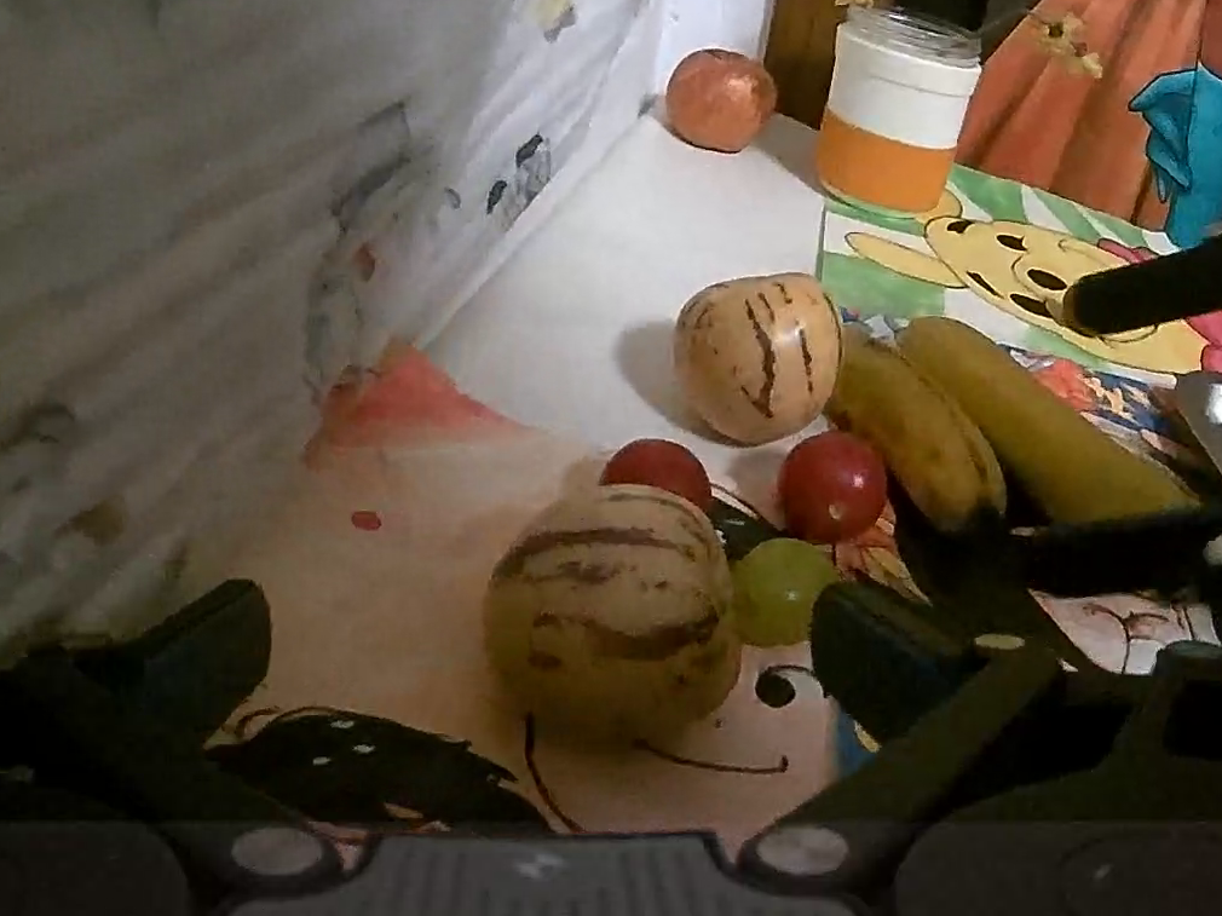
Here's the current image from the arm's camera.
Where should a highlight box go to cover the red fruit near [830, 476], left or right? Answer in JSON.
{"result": "right"}
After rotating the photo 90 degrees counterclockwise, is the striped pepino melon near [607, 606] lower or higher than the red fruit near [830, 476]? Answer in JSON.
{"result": "lower"}
